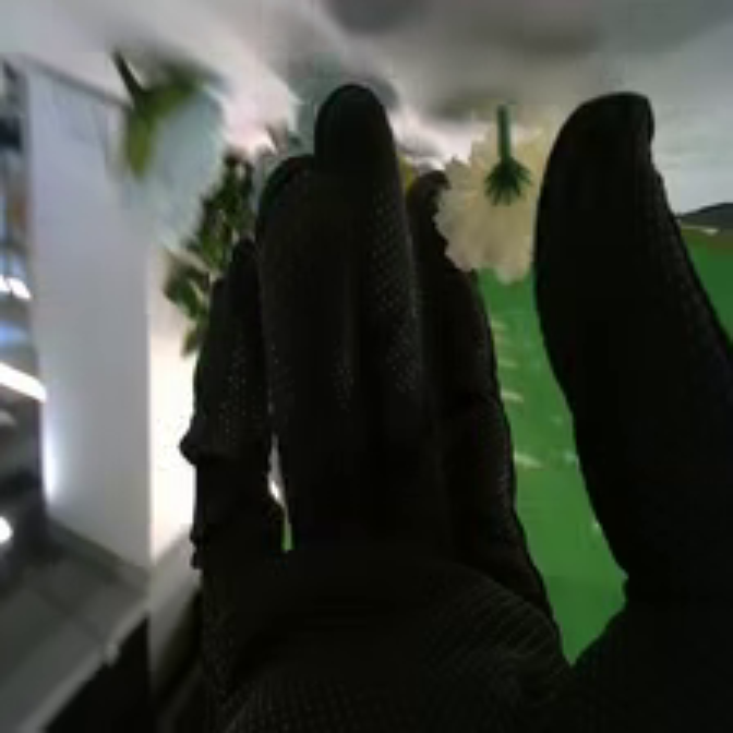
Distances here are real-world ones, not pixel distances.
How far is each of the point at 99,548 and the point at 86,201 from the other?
5.065 feet

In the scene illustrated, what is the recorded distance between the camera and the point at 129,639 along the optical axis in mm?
2755

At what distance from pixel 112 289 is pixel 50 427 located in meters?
0.948

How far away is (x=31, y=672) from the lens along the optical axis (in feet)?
7.817

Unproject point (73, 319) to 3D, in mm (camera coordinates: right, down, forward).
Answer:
(-2270, -194, 2804)

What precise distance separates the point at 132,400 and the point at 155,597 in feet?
3.052

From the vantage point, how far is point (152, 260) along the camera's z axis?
263.8 cm

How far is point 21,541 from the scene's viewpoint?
313.1 centimetres

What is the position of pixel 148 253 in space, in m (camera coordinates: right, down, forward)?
(-1.578, -0.443, 2.620)

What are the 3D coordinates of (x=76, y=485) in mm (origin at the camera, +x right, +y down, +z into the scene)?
(-2372, 555, 2962)

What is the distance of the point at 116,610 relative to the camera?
2769 millimetres

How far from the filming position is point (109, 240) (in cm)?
266.9

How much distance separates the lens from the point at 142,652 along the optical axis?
2.878 metres

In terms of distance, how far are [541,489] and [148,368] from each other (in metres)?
2.659

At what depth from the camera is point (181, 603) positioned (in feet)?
10.666

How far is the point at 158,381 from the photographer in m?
2.780

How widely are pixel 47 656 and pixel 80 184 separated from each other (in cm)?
185.0

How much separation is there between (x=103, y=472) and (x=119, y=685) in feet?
2.983
